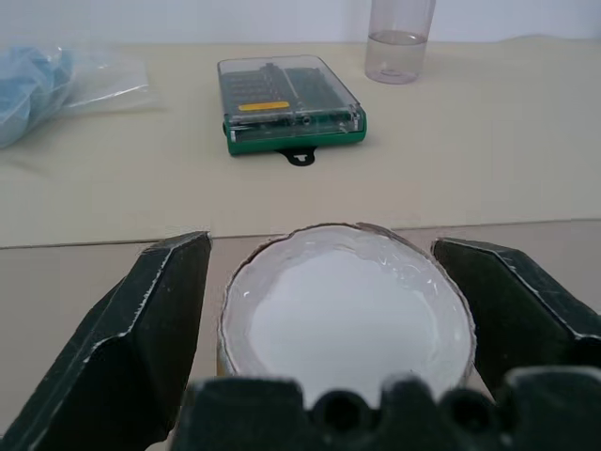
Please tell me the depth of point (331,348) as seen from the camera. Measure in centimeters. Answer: 7.3 centimeters.
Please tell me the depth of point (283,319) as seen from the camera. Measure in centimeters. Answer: 7.6 centimeters.
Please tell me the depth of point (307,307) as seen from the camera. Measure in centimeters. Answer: 7.8 centimeters.
